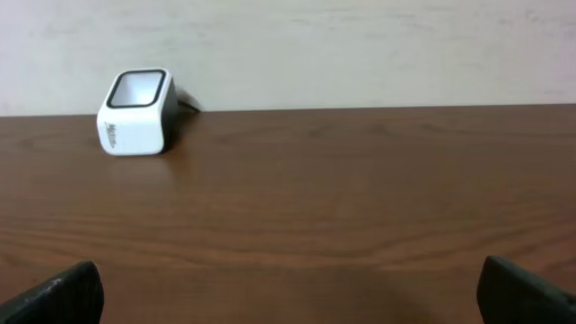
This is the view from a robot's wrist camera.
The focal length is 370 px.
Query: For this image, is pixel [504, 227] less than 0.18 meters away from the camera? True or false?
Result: False.
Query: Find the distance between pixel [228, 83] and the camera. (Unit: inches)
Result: 22.9 inches.
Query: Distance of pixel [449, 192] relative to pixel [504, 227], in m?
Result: 0.064 meters.
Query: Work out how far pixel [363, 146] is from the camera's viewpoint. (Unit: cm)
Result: 47.9 centimeters.
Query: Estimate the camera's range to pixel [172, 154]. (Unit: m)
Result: 0.489 meters.
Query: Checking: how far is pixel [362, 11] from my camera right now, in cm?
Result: 51.7 centimeters.
